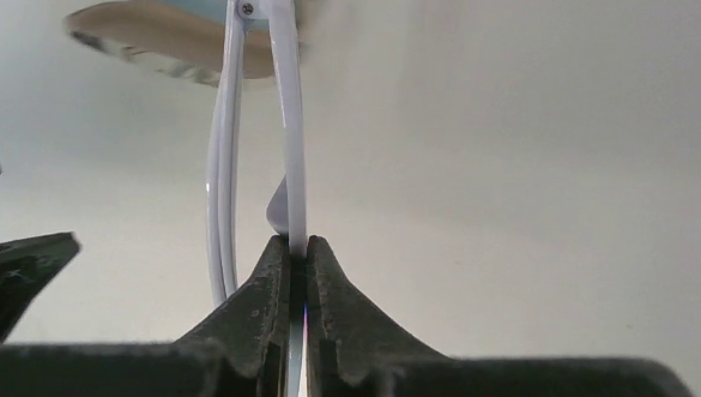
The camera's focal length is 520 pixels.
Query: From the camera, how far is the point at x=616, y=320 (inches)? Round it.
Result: 11 inches
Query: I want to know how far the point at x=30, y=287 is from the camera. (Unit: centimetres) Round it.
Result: 20 centimetres
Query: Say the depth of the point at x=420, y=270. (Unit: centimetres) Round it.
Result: 31 centimetres
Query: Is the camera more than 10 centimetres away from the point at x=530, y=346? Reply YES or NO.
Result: YES
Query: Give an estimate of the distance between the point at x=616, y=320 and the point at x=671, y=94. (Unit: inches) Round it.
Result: 5 inches
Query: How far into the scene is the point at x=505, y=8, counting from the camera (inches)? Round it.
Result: 12 inches
